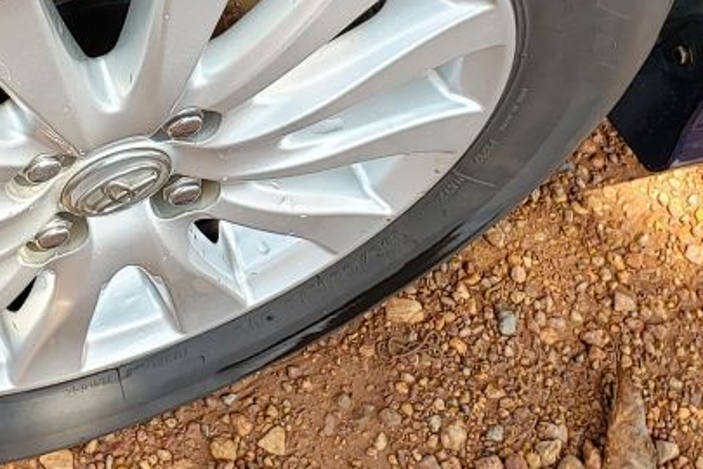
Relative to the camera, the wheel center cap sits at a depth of 1004 millimetres.
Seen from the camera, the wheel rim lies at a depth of 987 millimetres.
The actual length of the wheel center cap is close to 56 millimetres.
